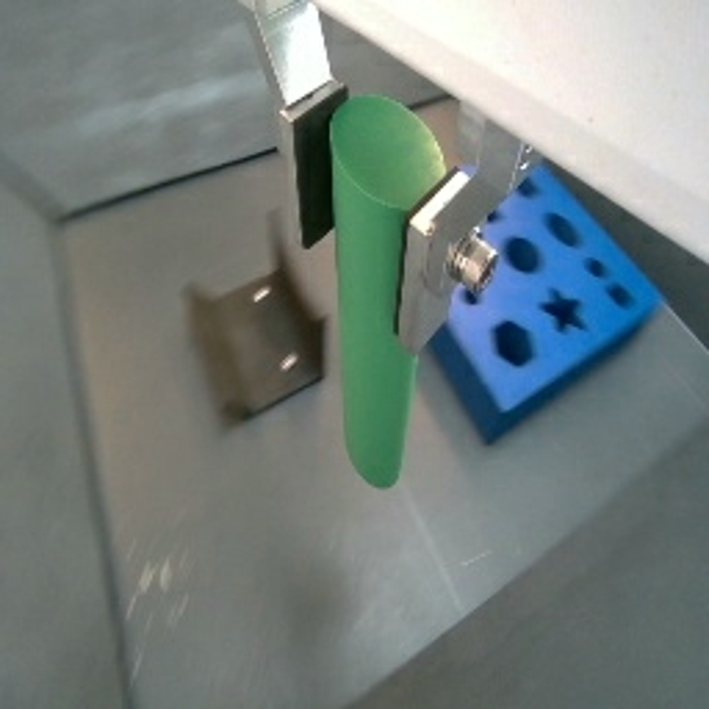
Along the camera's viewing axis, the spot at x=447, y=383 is 0.45 m out.
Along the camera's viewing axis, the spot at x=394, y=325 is 0.14 m out.
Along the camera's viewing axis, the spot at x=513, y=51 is 0.07 m out.
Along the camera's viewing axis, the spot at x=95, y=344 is 0.45 m out.
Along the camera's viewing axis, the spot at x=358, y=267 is 0.13 m out.
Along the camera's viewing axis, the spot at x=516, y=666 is 0.29 m out.
